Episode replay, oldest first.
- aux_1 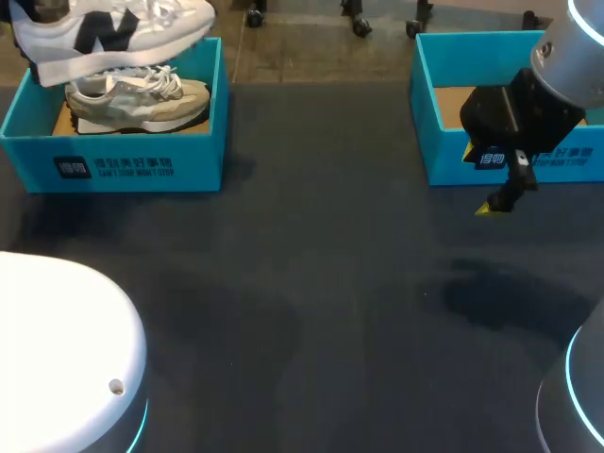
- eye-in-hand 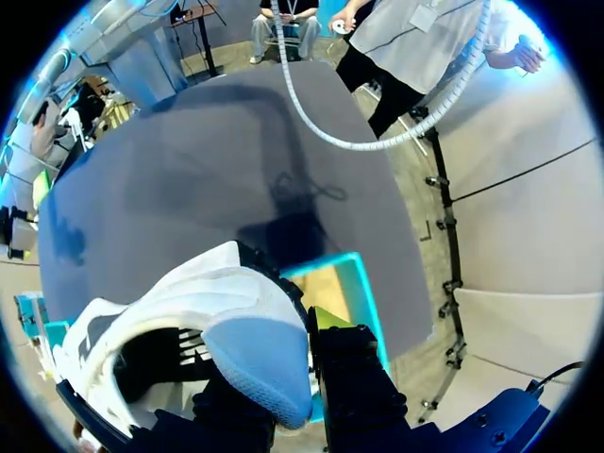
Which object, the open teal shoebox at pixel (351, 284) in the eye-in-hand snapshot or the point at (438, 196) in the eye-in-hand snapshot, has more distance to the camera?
That would be the point at (438, 196) in the eye-in-hand snapshot.
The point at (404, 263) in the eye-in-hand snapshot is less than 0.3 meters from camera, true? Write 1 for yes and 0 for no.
0
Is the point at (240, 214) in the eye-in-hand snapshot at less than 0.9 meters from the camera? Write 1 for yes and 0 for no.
1
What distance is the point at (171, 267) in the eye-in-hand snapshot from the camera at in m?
It's 0.396 meters away.
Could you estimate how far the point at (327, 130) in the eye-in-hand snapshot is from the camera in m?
Its depth is about 0.483 meters.
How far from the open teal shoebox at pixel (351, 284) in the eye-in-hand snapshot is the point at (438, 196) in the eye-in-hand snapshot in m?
Around 1.566 meters, point to point.
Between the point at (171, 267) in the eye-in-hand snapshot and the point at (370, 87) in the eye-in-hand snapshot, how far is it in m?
They're about 2.040 meters apart.
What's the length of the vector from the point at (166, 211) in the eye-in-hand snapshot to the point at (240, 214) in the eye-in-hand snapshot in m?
Approximately 0.198 meters.
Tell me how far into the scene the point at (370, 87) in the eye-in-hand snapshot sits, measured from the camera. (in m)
It's roughly 1.449 meters from the lens.
